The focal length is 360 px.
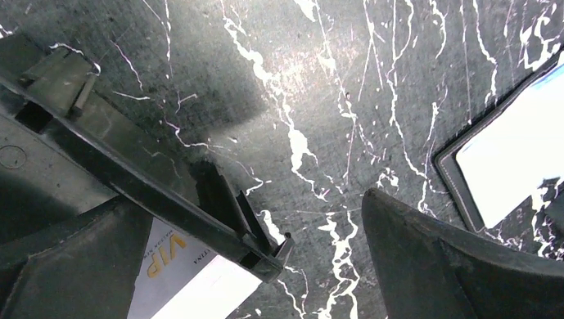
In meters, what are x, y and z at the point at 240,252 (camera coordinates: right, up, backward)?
(-0.016, -0.035, -0.135)

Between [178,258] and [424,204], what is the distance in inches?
7.59

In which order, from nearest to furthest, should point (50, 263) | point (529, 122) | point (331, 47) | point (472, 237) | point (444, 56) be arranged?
1. point (50, 263)
2. point (472, 237)
3. point (331, 47)
4. point (444, 56)
5. point (529, 122)

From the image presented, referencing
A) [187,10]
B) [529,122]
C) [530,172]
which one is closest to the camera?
[187,10]

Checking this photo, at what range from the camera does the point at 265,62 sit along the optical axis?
189mm

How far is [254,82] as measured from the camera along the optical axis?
191 mm

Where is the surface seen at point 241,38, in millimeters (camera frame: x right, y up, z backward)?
(-21, 62, -179)

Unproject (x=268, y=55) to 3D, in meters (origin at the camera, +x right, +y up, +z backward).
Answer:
(-0.007, 0.056, -0.188)

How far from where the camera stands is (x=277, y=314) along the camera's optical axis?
276mm

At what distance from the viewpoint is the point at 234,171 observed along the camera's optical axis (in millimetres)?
210

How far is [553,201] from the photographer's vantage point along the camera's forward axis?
33.9cm

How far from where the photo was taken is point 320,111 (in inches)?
8.40

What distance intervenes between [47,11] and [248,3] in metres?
0.090

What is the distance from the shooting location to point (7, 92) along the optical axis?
0.260 ft

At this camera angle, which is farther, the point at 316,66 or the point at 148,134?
the point at 316,66

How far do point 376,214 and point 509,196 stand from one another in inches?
8.76

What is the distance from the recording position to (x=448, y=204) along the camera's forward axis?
0.956 feet

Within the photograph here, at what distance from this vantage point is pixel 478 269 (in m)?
0.073

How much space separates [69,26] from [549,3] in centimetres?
29.0

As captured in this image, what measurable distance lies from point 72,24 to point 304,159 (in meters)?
0.143

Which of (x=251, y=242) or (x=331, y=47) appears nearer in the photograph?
(x=251, y=242)

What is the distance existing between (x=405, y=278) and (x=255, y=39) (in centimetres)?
13.3

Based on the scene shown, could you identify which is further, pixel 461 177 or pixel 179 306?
pixel 461 177
